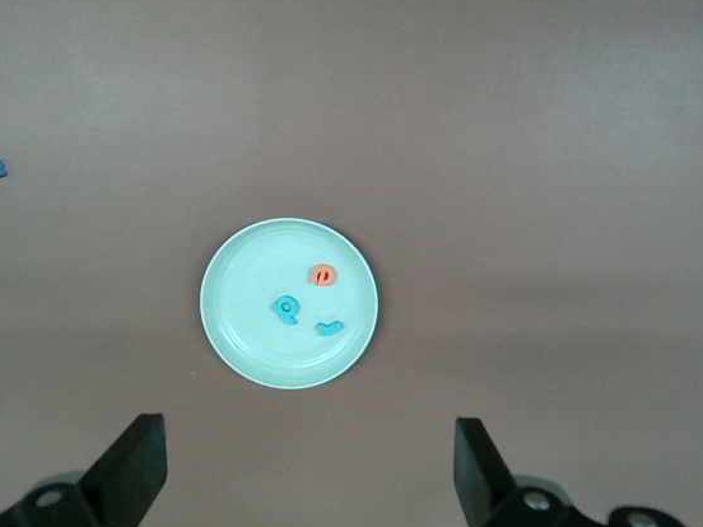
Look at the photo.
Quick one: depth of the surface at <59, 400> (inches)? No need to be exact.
About 24 inches.

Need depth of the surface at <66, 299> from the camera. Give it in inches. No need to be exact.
About 23 inches.

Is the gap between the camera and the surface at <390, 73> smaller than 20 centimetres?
No.

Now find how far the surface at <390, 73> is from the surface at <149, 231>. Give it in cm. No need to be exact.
About 32 centimetres.

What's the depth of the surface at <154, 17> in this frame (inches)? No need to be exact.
About 20 inches.

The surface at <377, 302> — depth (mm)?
About 550 millimetres.

